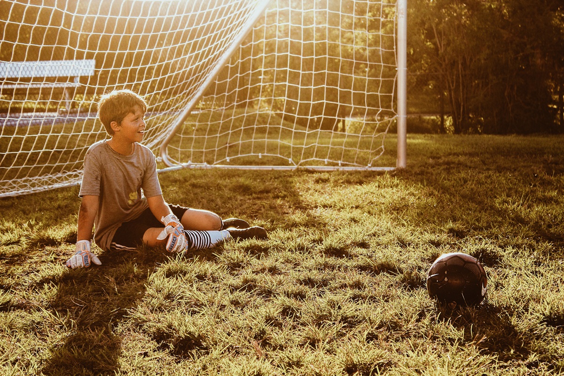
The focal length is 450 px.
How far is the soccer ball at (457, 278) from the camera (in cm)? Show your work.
Edge pixels: (426, 279), (487, 279)
True size ≈ 30.2 cm
Size in pixels = 487 - 426 = 61 px
Distance = focal length * true size / size in pixels = 450 * 30.2 / 61 = 222.8 cm
